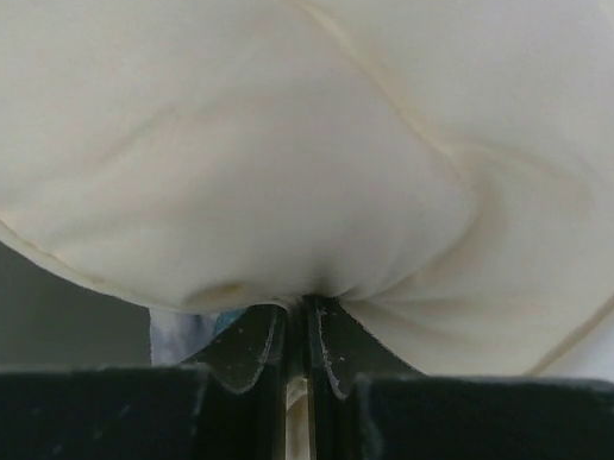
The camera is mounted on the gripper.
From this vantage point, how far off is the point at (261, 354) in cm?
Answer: I'd estimate 8.3 centimeters.
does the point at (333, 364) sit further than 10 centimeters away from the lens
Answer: no
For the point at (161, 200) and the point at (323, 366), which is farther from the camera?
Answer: It would be the point at (161, 200).
